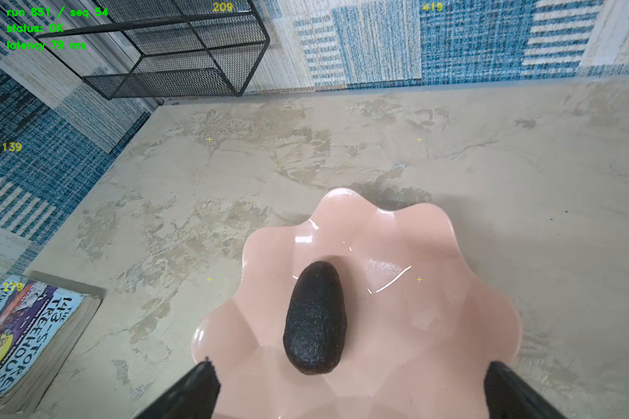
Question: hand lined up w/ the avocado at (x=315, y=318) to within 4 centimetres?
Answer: no

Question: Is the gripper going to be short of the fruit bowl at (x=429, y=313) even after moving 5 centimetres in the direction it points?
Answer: yes

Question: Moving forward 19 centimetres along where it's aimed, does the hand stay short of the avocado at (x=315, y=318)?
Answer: no

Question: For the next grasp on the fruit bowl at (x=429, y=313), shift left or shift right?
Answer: right

